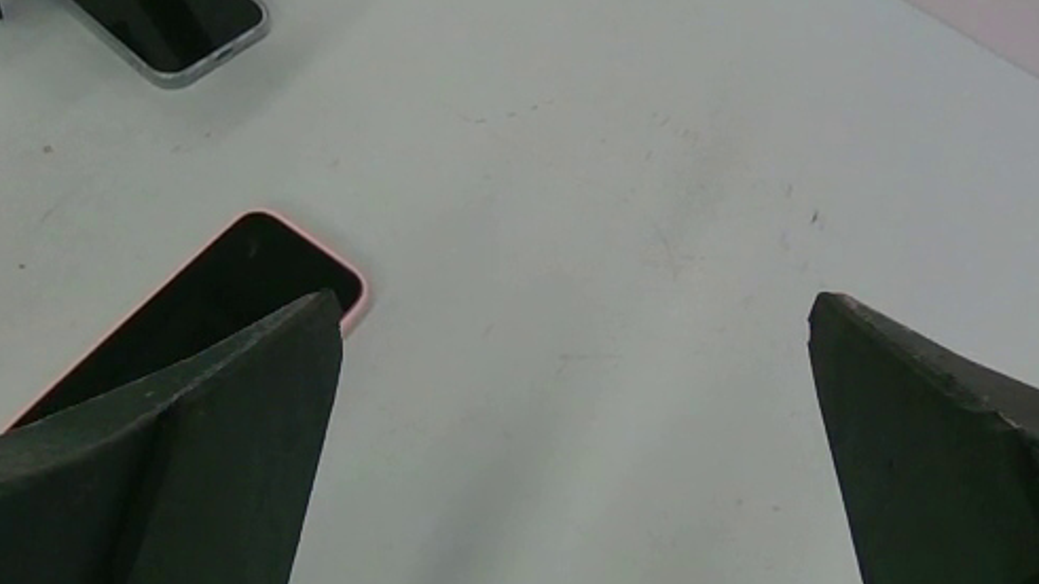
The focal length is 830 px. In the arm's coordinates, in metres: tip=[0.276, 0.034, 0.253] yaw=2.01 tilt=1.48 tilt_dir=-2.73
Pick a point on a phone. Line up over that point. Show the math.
Phone: at (263, 263)
Spot straight below the gripper: (426, 569)
Error right in the image ≈ -0.089 m
Error up in the image ≈ 0.127 m
Image right, in the arm's axes = (cos(yaw), sin(yaw)) = (cos(2.01), sin(2.01)) = (-0.425, 0.905)
Image up, in the arm's axes = (-sin(yaw), cos(yaw)) = (-0.905, -0.425)
Move = error right × image right + error up × image up = -0.089 × (-0.425, 0.905) + 0.127 × (-0.905, -0.425) = (-0.077, -0.135) m
New position = tip + move = (0.276, 0.034) + (-0.077, -0.135) = (0.199, -0.101) m
Length of the move = √((-0.077)² + (-0.135)²) = 0.155 m
Lined up already (within 0.02 m)? 0.155 ≥ 0.02, so no
